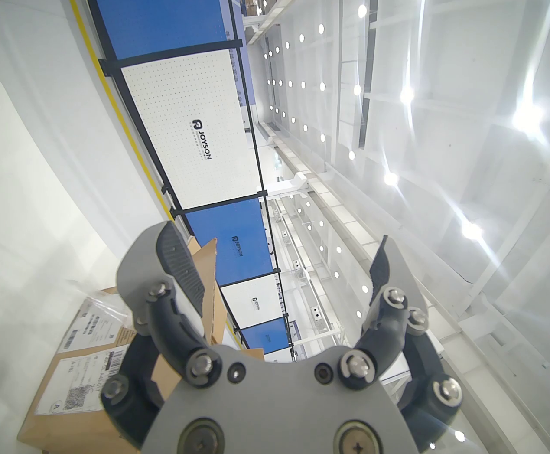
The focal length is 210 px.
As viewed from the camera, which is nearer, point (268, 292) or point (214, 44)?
point (214, 44)

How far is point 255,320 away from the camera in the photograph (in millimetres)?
4185

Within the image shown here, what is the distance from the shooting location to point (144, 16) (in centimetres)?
153.7

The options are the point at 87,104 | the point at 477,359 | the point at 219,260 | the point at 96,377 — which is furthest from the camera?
the point at 477,359

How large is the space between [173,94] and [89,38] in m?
0.703

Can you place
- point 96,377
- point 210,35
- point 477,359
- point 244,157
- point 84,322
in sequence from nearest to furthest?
point 96,377 → point 84,322 → point 210,35 → point 244,157 → point 477,359

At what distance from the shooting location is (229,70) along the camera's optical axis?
1.901m

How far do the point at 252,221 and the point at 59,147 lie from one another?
206.7 cm

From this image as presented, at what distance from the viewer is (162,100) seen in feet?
6.293

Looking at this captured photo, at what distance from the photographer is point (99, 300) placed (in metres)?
0.338

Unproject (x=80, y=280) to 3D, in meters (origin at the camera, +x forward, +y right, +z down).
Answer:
(0.368, -0.357, 0.098)

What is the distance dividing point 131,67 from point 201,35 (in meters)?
0.672

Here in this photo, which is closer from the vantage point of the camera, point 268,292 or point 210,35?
point 210,35

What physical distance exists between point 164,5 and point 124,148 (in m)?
1.189

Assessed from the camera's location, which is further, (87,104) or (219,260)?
(219,260)

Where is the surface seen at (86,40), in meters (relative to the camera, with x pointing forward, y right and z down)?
(1.438, -1.449, -1.421)

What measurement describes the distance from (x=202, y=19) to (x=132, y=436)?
2.451 metres

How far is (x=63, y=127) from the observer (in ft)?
3.812

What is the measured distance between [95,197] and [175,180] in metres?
1.121

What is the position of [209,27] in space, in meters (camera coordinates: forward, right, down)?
(1.669, -0.566, -1.696)

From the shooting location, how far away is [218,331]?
1.829 feet

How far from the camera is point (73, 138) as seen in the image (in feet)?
4.006

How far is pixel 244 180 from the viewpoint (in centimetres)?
255.7
